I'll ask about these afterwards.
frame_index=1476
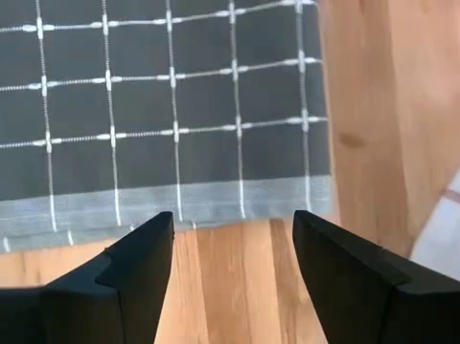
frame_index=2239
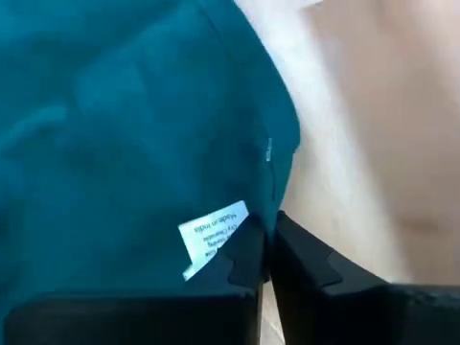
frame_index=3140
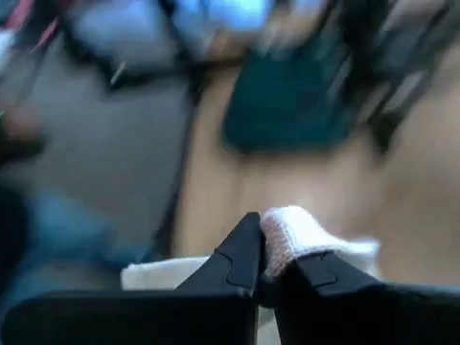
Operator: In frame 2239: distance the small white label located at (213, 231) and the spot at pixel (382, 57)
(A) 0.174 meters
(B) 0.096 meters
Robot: (B)
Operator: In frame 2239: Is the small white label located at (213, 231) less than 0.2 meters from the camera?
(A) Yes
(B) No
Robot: (A)
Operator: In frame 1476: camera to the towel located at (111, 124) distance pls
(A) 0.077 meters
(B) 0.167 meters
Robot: (B)
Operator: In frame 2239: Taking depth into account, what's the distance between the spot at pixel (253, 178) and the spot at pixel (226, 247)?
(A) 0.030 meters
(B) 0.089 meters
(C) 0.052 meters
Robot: (C)
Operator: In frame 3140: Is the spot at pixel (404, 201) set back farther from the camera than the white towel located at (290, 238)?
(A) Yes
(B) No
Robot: (A)
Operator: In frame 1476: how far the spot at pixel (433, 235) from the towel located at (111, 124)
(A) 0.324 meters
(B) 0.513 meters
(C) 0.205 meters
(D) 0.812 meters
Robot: (C)
